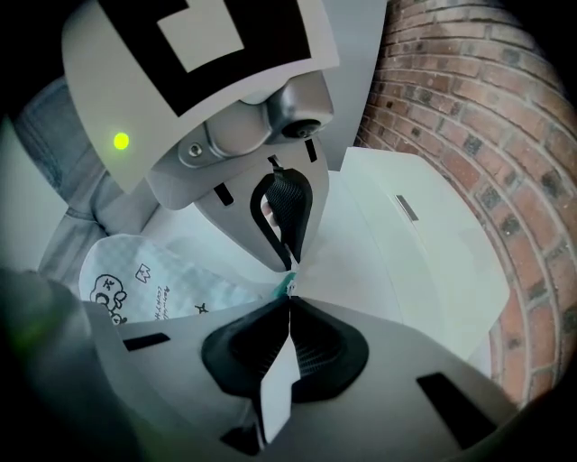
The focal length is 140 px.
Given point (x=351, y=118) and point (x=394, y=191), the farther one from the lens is point (x=351, y=118).
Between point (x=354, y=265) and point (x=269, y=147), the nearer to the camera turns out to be point (x=269, y=147).
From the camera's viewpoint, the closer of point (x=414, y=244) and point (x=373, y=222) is point (x=414, y=244).
